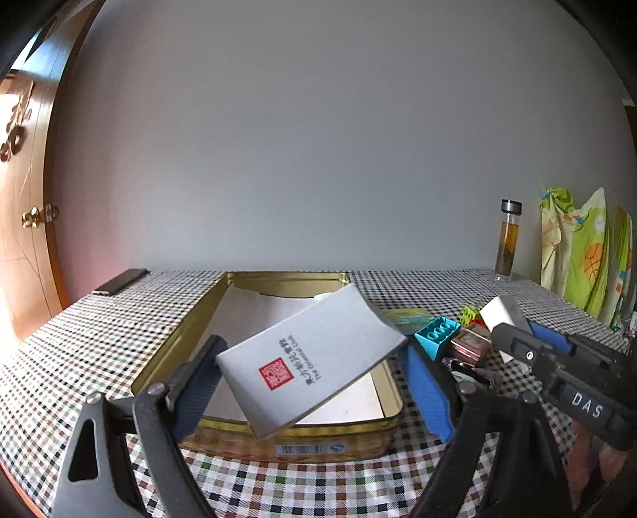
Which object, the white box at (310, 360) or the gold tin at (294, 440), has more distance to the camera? The gold tin, by depth.
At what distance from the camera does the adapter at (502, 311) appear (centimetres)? 13.5 cm from the camera.
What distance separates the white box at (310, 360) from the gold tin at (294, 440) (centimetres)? The distance is about 7.4 cm.
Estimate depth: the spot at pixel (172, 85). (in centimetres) 41.4 cm.
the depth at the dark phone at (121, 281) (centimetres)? That's 44.1 cm.
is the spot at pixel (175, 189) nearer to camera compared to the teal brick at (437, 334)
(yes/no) no
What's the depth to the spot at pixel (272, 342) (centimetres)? Its depth is about 10.2 cm.
